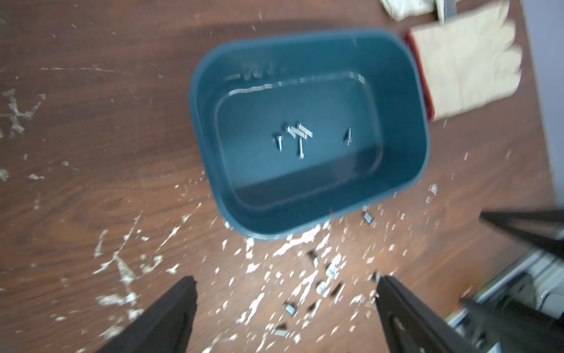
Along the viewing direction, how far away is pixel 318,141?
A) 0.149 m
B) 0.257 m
B
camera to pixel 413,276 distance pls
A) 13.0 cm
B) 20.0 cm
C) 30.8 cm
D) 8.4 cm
C
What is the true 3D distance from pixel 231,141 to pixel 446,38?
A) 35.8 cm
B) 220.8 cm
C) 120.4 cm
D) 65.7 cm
A
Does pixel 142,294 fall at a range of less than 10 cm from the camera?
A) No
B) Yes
A
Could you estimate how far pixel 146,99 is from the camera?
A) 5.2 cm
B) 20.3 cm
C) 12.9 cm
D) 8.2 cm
B
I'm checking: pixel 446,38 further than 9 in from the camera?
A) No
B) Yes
B
